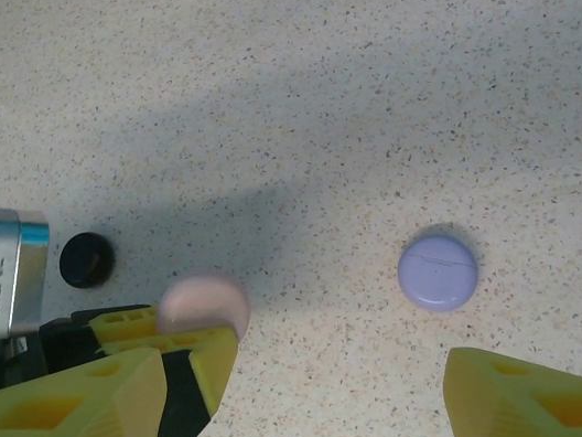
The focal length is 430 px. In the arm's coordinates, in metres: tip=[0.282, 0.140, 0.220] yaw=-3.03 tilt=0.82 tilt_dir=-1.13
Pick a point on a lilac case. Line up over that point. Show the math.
Lilac case: at (438, 268)
Spot straight below the gripper: (407, 351)
Error right in the picture ≈ 0.025 m
Error up in the picture ≈ 0.051 m
Picture right, in the arm's axes = (cos(yaw), sin(yaw)) = (cos(-3.03), sin(-3.03)) = (-0.994, -0.111)
Picture up, in the arm's axes = (-sin(yaw), cos(yaw)) = (0.111, -0.994)
Move = error right × picture right + error up × picture up = 0.025 × (-0.994, -0.111) + 0.051 × (0.111, -0.994) = (-0.019, -0.053) m
Goal = tip + move = (0.282, 0.140) + (-0.019, -0.053) = (0.263, 0.087) m
Distance to move = √((-0.019)² + (-0.053)²) = 0.056 m
Lined up before the move (within 0.02 m)? 0.056 ≥ 0.02, so no
